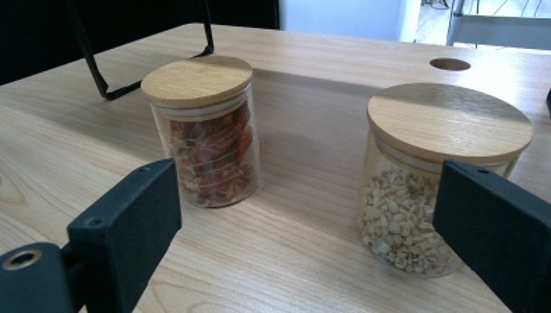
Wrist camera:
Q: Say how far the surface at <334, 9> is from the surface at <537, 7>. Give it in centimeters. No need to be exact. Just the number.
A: 119
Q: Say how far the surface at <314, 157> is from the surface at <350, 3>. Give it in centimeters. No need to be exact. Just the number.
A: 170
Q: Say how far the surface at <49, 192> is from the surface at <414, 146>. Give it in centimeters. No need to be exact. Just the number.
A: 26
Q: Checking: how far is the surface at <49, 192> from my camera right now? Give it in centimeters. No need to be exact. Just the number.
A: 24
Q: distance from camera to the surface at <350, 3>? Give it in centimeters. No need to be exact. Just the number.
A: 167
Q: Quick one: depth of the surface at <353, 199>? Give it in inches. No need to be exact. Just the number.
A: 8
